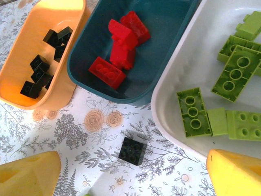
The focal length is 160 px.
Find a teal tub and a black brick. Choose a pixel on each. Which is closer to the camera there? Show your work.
Teal tub: pixel (171, 24), depth ≈ 28.4 cm
Black brick: pixel (133, 150), depth ≈ 22.7 cm
Compare the depths: 22.7 < 28.4
Answer: black brick
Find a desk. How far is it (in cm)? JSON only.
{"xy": [98, 122], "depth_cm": 28.4}
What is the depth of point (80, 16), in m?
0.283
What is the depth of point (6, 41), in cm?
48.4
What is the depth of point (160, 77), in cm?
19.3
